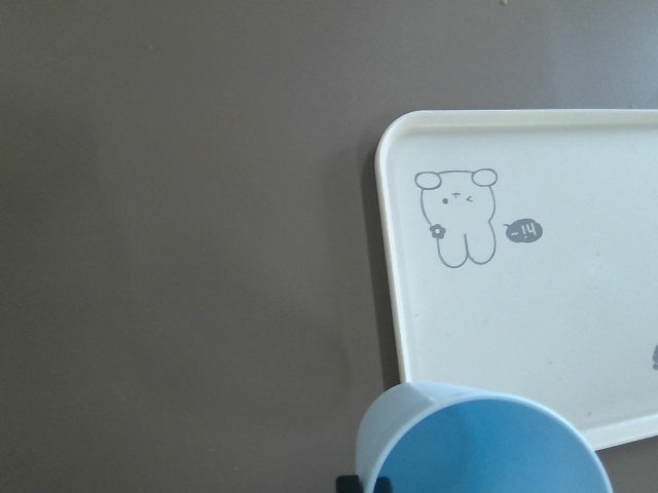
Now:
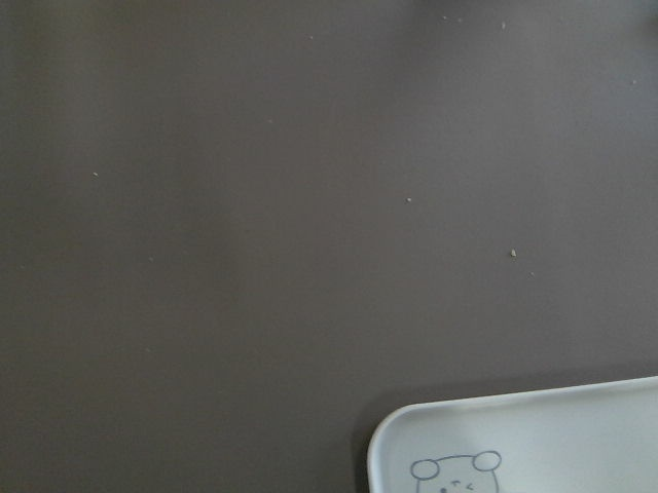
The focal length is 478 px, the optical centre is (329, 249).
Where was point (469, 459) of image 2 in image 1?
[468, 174]
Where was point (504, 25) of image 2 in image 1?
out of view
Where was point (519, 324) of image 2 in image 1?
[509, 60]
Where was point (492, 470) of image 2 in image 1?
[490, 186]
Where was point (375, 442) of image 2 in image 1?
[382, 145]
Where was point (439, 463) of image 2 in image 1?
[441, 176]
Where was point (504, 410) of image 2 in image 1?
[498, 133]
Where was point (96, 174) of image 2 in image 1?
out of view
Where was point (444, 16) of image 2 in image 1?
out of view
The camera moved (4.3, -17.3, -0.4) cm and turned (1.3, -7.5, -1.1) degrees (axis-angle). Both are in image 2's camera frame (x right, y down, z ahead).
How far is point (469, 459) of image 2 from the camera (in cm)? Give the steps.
In image 1: (468, 174)
Lens distortion: small
Corrected for the turn = (468, 174) rotated by (-1.3, 7.5, 1.1) degrees = (540, 185)
Shift in y = 185 - 459 = -274 px
Pixels from centre = 185 - 249 = -64 px
Depth = (focal length * move down - pixels from centre * move ahead) / shift = (478 * (-17.3) - (-64) * (-0.4)) / (-274) = (-8269.4 - 25.6) / (-274) = -8295 / (-274) = 30.3 cm
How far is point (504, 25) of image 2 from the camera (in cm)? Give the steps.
In image 1: out of view, so can't triangulate
Depth ≈ 35.8 cm
